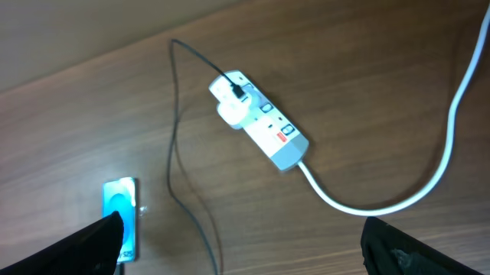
Quick check: fingertips to the phone at pixel (119, 198), along the approach axis, how far? (Unit: centimeters) Answer in JSON. Answer: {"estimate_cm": 29.6}
The phone at pixel (119, 198) — left of the gripper or not? Answer in JSON. Answer: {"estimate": true}
